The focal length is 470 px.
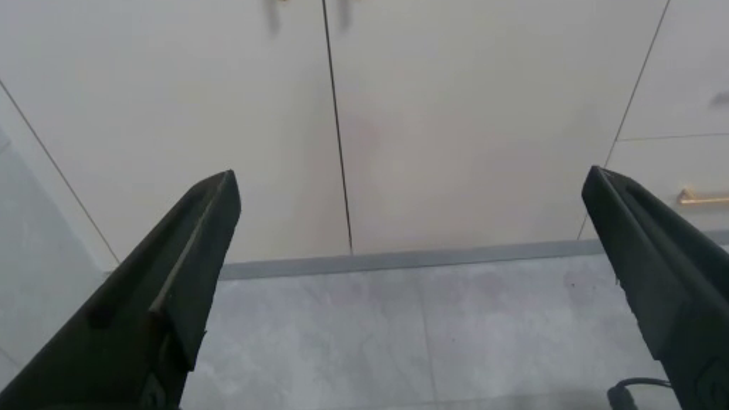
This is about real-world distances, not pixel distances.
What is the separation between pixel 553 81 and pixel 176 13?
46.9cm

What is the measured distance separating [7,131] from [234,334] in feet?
1.55

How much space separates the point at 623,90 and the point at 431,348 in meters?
0.52

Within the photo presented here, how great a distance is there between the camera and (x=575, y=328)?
82.0 centimetres

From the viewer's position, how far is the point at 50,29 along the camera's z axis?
1.675 feet

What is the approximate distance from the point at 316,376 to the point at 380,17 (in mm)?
589

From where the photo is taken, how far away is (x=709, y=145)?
69.8 cm

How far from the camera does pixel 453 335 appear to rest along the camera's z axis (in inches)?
32.71

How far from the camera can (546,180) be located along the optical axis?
0.73 meters

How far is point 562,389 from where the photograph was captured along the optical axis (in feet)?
2.47

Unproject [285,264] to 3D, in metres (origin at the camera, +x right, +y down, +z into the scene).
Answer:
(-0.151, 0.114, 0.892)

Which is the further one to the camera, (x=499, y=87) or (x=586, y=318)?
(x=586, y=318)

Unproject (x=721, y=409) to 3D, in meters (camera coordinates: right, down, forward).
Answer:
(0.060, 0.034, 0.074)

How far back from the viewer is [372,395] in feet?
2.52

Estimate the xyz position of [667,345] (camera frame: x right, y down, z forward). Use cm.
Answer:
(6.0, 2.8, 8.7)

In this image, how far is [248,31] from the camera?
0.53 metres

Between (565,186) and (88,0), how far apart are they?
2.284 feet

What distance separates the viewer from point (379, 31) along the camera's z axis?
535 millimetres

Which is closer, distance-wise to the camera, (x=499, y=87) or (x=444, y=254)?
(x=499, y=87)

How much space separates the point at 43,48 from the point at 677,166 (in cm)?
90.6

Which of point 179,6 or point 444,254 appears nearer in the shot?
point 179,6
